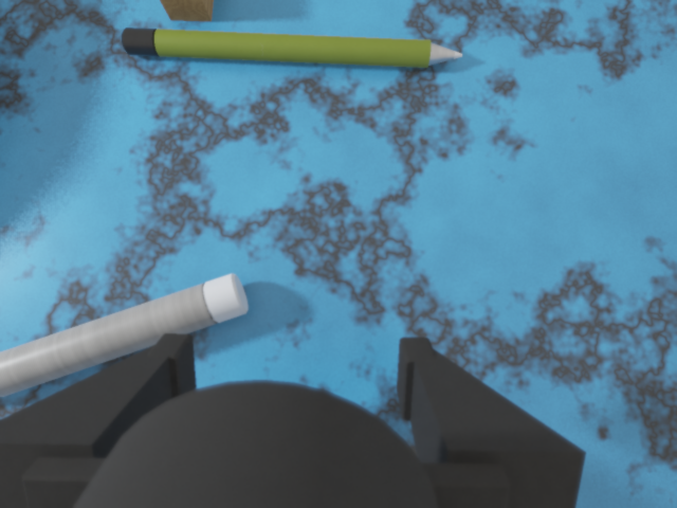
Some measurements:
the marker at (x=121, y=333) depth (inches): 7
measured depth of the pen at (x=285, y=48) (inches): 8
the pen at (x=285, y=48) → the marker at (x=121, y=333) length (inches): 5
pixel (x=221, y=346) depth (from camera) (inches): 7
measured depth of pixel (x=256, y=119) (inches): 8
